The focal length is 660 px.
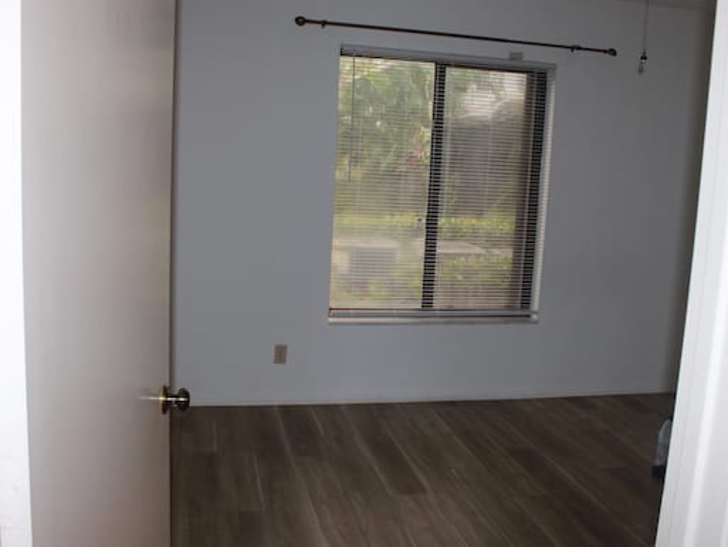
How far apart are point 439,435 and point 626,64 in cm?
270

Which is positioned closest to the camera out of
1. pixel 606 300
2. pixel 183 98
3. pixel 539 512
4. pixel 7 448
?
pixel 7 448

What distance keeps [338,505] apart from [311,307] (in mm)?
1436

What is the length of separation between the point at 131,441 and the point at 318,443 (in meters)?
2.49

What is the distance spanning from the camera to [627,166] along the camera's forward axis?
447 centimetres

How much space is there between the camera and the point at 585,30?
4272 millimetres

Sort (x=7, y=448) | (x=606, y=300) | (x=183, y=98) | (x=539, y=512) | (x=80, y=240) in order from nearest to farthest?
1. (x=7, y=448)
2. (x=80, y=240)
3. (x=539, y=512)
4. (x=183, y=98)
5. (x=606, y=300)

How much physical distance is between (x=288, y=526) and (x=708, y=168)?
233 cm

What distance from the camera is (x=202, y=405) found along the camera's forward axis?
4.03 metres

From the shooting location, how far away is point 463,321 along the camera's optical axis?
433cm

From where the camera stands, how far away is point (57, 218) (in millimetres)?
767

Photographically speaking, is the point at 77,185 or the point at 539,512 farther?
the point at 539,512

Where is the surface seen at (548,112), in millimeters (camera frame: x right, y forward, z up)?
(1198, 4313, 1042)

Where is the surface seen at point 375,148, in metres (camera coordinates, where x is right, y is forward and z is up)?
(0.07, 4.09, 0.77)

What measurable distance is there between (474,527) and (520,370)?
1826mm

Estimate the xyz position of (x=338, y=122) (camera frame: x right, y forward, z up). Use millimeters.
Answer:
(-154, 3994, 905)

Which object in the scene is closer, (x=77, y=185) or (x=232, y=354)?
(x=77, y=185)

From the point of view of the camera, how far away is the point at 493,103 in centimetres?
424

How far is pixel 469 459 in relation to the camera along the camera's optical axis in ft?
11.4

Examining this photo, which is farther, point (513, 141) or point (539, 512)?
point (513, 141)

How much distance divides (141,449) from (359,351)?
2.95 m

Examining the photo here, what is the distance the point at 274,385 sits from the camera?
162 inches

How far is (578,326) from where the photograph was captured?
4.53 meters
